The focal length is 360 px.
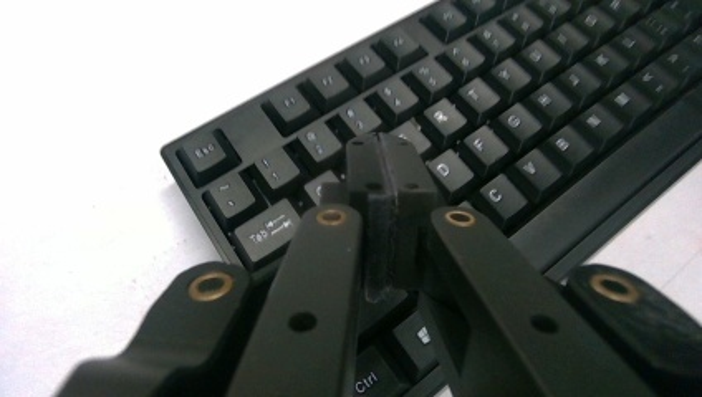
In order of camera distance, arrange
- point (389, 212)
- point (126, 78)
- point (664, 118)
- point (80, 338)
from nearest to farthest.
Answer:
point (389, 212) → point (80, 338) → point (664, 118) → point (126, 78)

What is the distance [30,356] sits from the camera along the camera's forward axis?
4.79 inches

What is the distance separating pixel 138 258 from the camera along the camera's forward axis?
0.137 meters

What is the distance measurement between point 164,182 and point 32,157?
2.33 inches

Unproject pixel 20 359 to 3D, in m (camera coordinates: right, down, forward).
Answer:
(-0.112, 0.055, 0.121)

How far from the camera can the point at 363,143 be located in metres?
0.102

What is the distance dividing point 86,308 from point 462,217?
0.135 meters

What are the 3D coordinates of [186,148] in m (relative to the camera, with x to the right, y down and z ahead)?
(-0.062, -0.019, 0.134)

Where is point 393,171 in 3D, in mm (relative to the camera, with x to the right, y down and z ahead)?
(10, -7, 88)

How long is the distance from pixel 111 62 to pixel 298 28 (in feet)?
0.307

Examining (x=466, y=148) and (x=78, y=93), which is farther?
(x=78, y=93)

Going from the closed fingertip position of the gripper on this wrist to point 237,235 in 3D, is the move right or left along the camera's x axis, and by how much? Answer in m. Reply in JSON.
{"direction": "left", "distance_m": 0.043}

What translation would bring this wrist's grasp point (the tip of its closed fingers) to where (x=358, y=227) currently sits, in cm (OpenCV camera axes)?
(-0.3, 1.1, -3.2)

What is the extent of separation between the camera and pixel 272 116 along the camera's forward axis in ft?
0.475

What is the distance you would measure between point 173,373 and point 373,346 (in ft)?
0.249

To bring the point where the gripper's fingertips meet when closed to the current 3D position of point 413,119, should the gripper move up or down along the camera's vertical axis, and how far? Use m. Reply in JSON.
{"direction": "up", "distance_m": 0.027}

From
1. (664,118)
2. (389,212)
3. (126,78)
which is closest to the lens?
(389,212)

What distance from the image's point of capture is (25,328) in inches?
4.94

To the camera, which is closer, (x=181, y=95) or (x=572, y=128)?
(x=572, y=128)

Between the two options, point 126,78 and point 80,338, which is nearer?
point 80,338

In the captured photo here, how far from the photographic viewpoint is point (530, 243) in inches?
4.94

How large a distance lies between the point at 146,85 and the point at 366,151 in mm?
130

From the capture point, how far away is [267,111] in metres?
0.147

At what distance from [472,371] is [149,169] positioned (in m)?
0.146

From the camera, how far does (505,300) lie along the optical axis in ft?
0.185

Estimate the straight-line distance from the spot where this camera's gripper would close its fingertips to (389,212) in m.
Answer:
0.026

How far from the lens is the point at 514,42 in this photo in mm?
158
